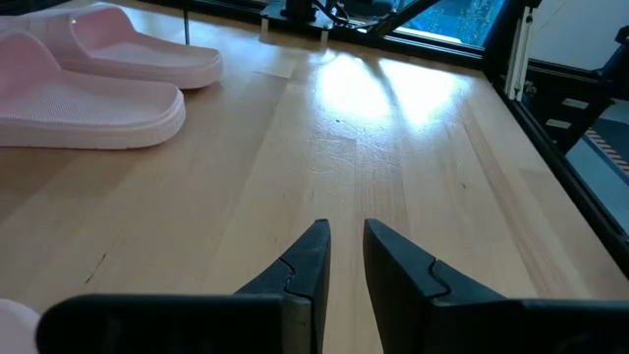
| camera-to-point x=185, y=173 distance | 10.7 inches |
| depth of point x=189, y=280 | 7.9 inches |
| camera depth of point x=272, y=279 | 2.6 inches |
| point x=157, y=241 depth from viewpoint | 8.6 inches |
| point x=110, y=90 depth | 12.5 inches |
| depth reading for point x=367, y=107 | 16.0 inches |
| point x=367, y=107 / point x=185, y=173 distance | 9.4 inches |
